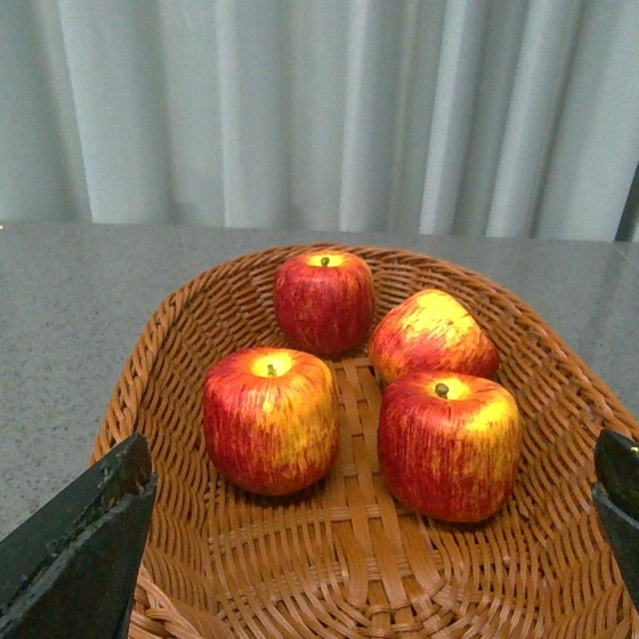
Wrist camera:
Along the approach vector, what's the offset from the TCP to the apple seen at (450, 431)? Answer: 9.5 centimetres
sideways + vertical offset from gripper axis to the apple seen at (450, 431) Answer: 4.8 centimetres right / 8.5 centimetres down
